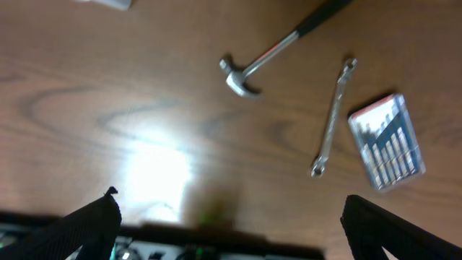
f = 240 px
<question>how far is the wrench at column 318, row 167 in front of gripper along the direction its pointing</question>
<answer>About 0.217 meters.</answer>
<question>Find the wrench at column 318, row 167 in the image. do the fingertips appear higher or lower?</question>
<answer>Lower.</answer>
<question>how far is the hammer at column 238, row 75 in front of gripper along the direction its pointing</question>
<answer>About 0.232 meters.</answer>
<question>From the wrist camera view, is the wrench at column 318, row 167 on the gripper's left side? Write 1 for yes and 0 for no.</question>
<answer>0</answer>
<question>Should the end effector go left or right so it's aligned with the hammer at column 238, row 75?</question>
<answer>Right.</answer>
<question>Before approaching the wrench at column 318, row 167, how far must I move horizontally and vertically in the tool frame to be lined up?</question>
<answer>Right by 0.130 meters, then down by 0.122 meters.</answer>
